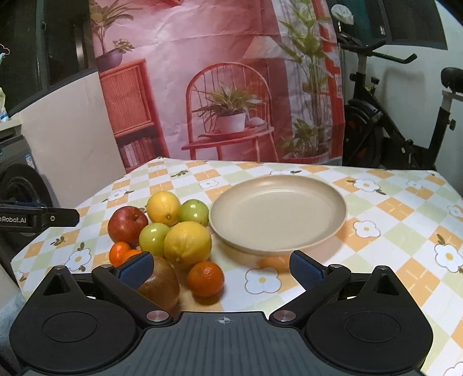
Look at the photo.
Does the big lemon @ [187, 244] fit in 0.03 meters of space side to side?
nope
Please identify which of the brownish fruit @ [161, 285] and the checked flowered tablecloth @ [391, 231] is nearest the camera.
brownish fruit
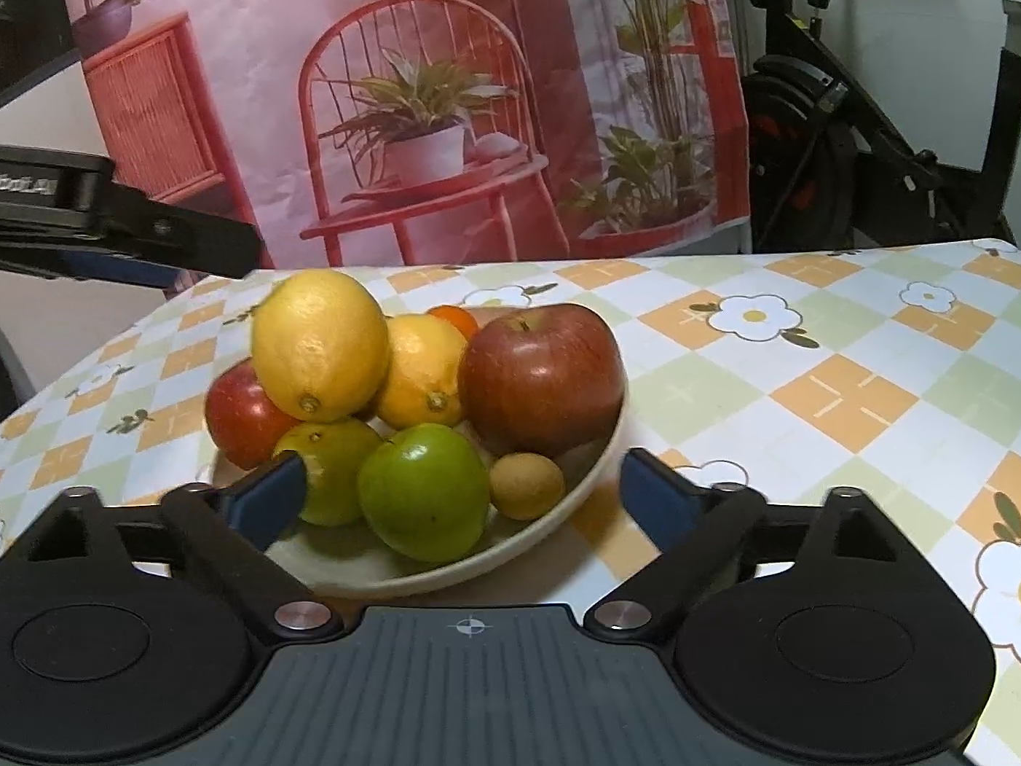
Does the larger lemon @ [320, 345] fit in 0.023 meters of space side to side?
nope
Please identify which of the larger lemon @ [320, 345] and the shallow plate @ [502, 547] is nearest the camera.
shallow plate
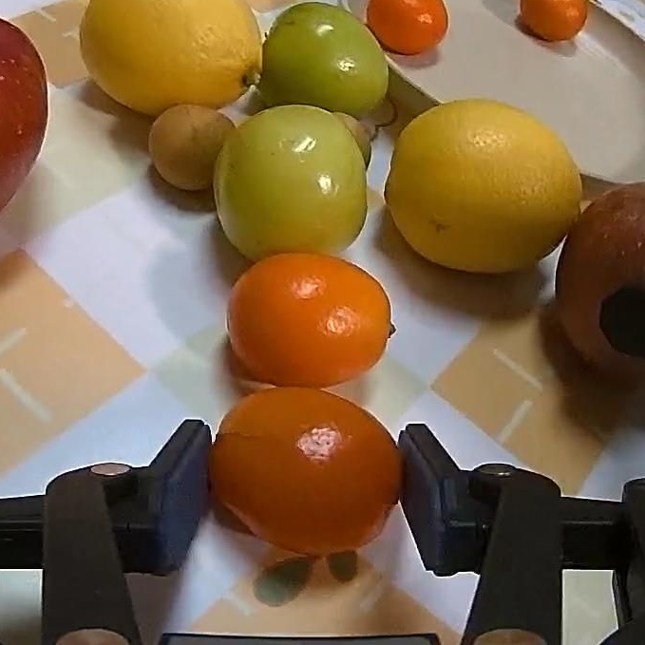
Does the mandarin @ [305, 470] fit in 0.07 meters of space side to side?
yep
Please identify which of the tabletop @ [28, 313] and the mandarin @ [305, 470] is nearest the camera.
mandarin
